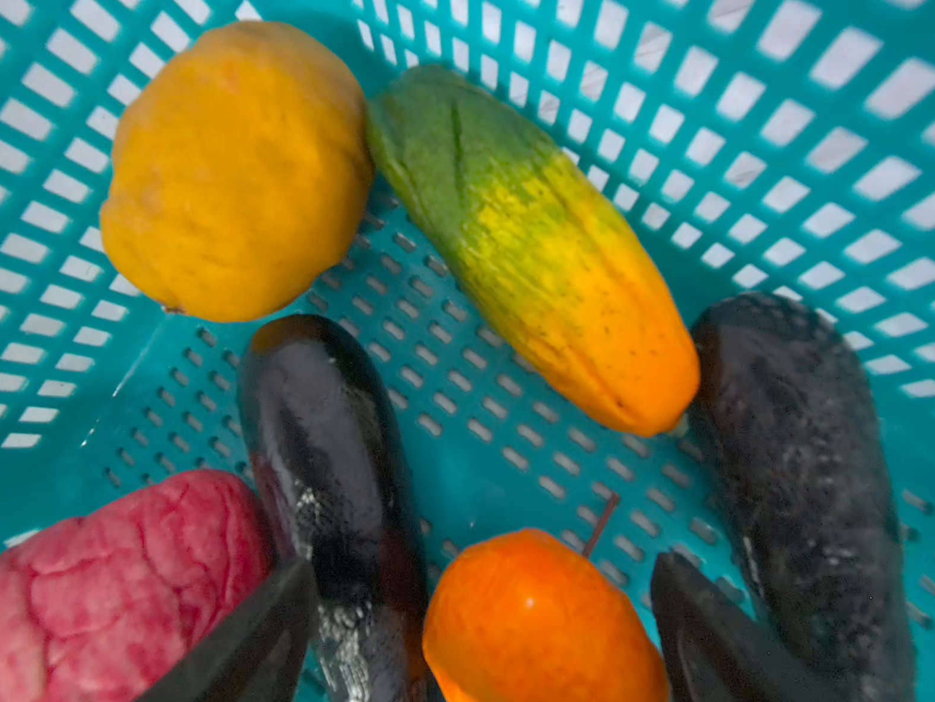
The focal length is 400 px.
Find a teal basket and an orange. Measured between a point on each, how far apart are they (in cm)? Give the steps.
Teal basket: pixel (821, 147), depth ≈ 8.1 cm
Orange: pixel (535, 640), depth ≈ 8.1 cm
Offset across the image ≈ 11.0 cm
Depth offset = 8.1 − 8.1 = 0.0 cm
Straight-line distance = √(offset across the image² + depth offset²) = √(11.0² + 0.0²) = 11.0 cm
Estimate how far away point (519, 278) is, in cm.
9.4
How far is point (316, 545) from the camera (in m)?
0.102
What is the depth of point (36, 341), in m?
0.133
